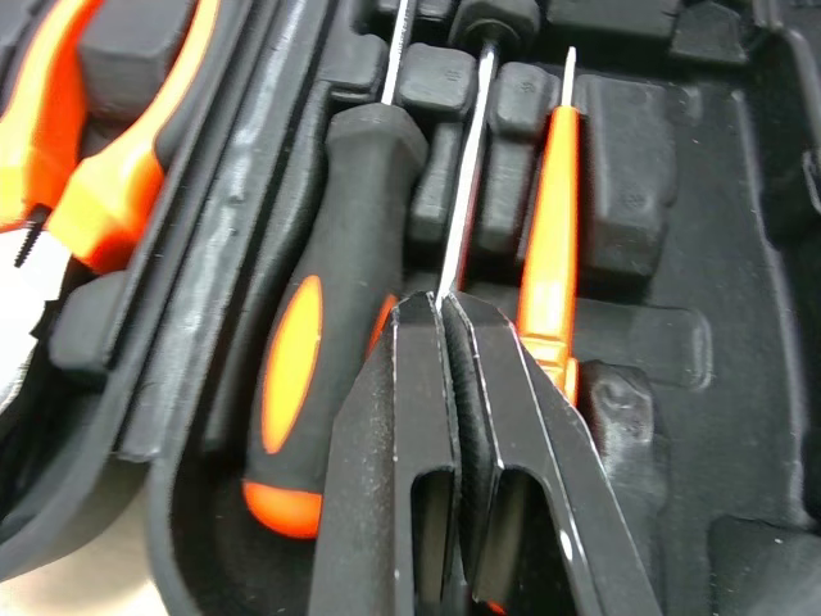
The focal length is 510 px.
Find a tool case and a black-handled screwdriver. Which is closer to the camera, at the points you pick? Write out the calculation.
Tool case: at (719, 256), depth: about 13.1 cm
Black-handled screwdriver: at (326, 321), depth: about 9.6 cm
Compare the depths: 9.6 < 13.1
Closer to the camera: black-handled screwdriver
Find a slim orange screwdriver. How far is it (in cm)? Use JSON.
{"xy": [545, 244], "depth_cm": 11.0}
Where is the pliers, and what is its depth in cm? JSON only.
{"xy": [77, 116], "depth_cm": 13.1}
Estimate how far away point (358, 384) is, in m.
0.070
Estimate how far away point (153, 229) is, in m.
0.099
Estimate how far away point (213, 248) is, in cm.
10.1
